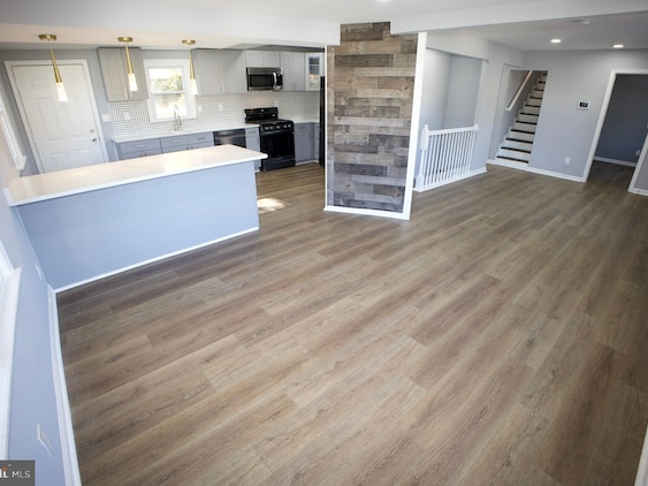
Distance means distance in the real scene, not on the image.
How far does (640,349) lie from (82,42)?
18.8ft

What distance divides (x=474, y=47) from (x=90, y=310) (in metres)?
6.72

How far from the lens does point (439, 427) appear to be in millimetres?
1987

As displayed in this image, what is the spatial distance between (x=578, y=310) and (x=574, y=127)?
18.1ft

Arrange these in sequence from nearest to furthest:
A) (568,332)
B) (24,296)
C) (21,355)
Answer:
1. (21,355)
2. (24,296)
3. (568,332)

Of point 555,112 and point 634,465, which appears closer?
point 634,465

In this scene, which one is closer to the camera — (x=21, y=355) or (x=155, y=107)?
(x=21, y=355)

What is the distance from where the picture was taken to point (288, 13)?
11.4 feet

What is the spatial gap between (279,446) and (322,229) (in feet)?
9.65

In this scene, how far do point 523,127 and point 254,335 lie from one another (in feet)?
29.7

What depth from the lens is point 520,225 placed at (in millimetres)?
4768

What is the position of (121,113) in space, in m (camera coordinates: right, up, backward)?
(-3.37, 2.16, -5.69)

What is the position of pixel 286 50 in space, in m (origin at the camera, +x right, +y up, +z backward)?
(-0.76, 3.86, -6.83)

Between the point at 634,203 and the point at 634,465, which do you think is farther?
the point at 634,203

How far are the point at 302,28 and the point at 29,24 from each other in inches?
98.7

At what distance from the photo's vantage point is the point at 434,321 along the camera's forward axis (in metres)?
2.84

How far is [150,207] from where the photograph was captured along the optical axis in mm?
3525

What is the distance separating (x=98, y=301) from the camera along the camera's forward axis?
3.06 m

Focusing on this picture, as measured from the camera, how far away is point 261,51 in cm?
650

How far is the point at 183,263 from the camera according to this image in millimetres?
3691

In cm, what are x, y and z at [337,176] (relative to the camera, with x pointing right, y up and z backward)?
(20, 97, -498)

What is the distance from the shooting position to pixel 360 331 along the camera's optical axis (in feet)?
8.96

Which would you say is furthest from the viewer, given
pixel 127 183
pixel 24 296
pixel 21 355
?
pixel 127 183
